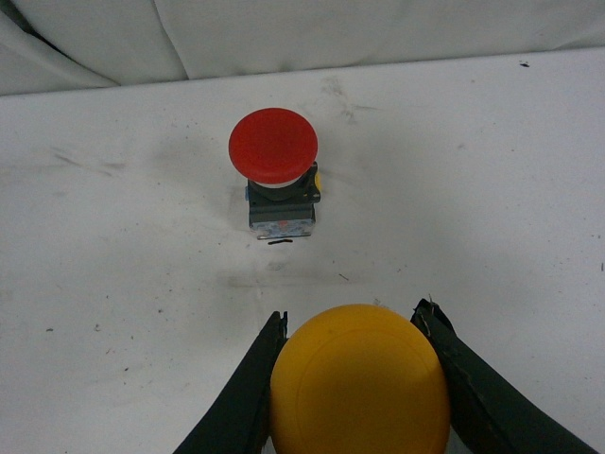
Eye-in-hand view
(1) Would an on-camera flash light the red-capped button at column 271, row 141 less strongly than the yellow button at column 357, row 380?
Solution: yes
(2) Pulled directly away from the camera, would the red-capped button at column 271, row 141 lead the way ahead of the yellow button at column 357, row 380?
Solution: yes
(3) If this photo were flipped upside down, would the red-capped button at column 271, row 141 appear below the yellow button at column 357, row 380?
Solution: yes
